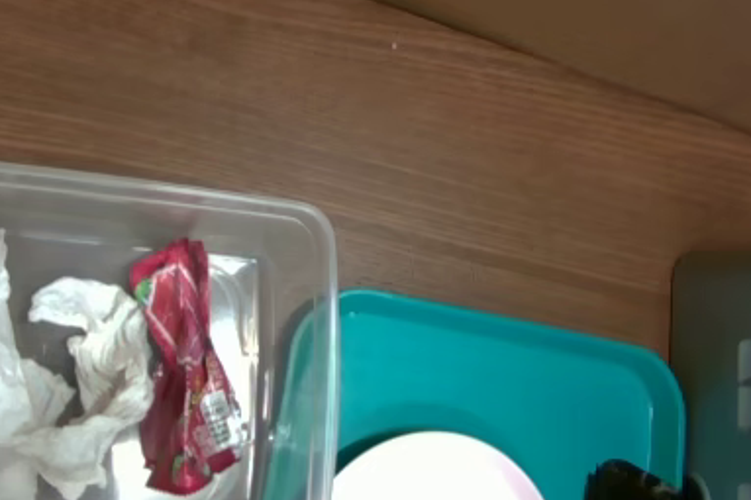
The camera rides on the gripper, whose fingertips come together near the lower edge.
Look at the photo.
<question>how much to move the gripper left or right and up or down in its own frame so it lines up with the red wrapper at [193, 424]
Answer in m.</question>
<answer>It's 0.050 m to the left and 0.159 m down.</answer>
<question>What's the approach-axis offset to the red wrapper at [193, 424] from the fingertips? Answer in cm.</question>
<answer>19.9 cm along the approach axis.</answer>
